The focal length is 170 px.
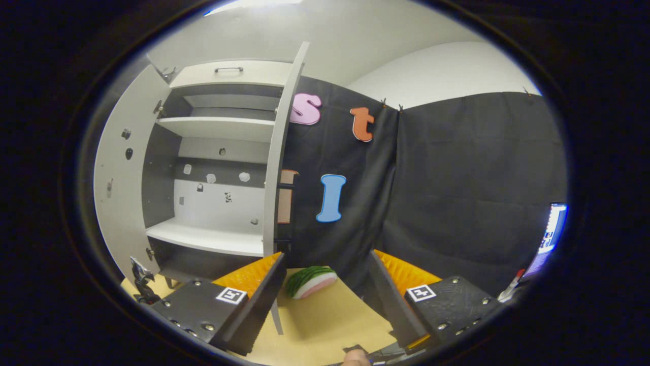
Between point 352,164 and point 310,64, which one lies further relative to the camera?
point 310,64

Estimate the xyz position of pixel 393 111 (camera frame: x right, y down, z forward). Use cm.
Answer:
(52.1, -65.6, 104.1)

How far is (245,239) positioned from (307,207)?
16.52 inches

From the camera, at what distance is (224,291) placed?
0.204 ft

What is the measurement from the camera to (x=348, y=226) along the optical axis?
101.9cm

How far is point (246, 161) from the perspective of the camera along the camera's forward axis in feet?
2.214

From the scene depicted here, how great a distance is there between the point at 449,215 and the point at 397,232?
0.378m

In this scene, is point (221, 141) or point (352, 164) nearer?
point (221, 141)

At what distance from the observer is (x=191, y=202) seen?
0.587 m

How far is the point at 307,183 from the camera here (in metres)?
0.878

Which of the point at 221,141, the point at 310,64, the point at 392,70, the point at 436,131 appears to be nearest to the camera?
the point at 221,141

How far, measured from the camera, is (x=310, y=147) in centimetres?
84.7

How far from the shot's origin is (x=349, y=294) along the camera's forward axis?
0.737 meters

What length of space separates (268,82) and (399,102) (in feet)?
3.971

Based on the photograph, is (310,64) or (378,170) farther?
(310,64)

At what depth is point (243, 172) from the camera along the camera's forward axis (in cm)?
67.6

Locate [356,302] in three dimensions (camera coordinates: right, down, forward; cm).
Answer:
(16.6, 70.6, 66.4)

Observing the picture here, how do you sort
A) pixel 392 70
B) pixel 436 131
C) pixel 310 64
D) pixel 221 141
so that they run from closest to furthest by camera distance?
pixel 221 141 < pixel 436 131 < pixel 392 70 < pixel 310 64

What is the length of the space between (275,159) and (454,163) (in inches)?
36.46

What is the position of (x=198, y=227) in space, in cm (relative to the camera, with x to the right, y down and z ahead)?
(-60.6, 21.9, 58.0)

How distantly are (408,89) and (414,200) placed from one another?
1.109 m

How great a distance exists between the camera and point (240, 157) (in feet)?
2.175

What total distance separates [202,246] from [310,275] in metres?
0.544
